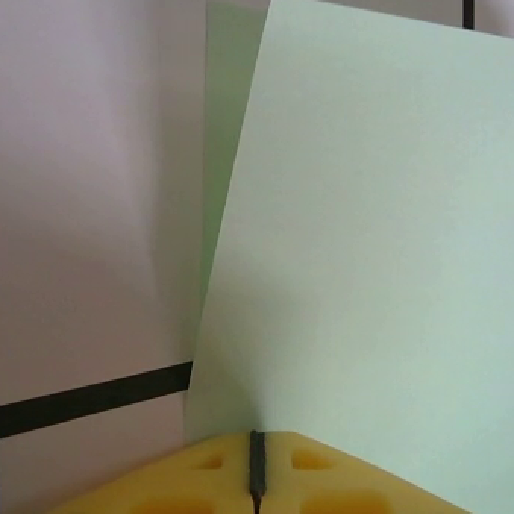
Query: Robot self-check: advance 2.8 cm in gripper direction; still short of the sheet at (416, 270)?
Result: nope
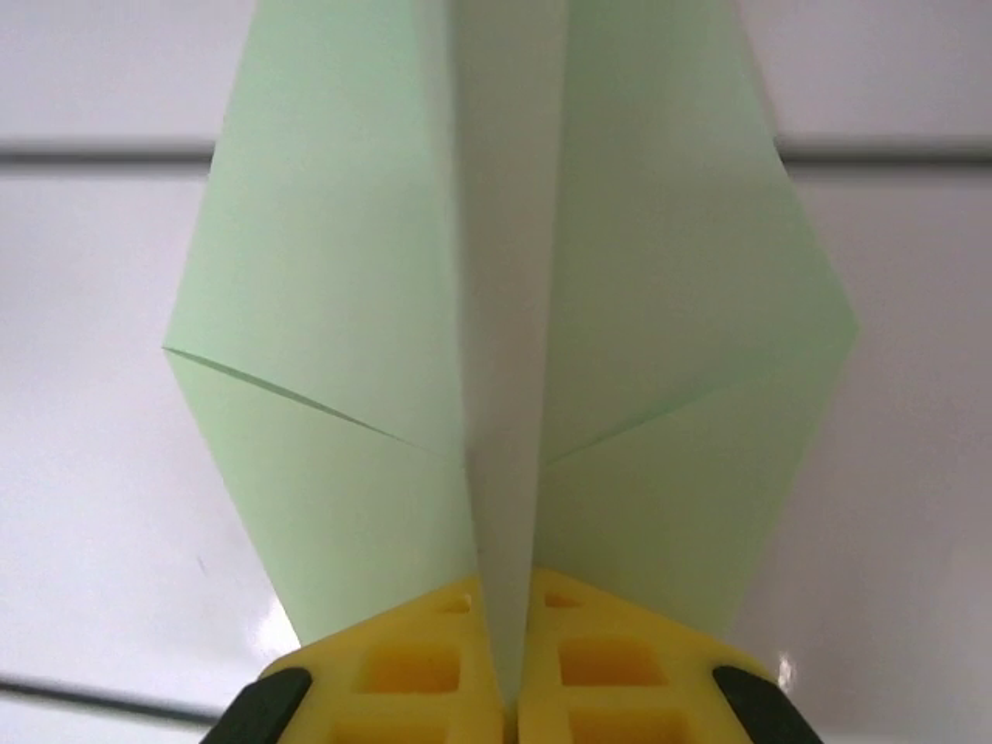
Query: Robot self-check: advance 4 cm in gripper direction; still short of the paper plane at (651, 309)?
Result: nope
